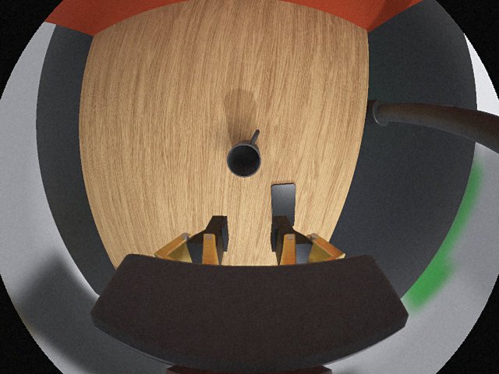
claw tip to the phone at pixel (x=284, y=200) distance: 383 mm
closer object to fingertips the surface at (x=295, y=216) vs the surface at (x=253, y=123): The surface at (x=253, y=123)
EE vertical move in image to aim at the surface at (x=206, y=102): Up
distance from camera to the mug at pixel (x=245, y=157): 452 mm
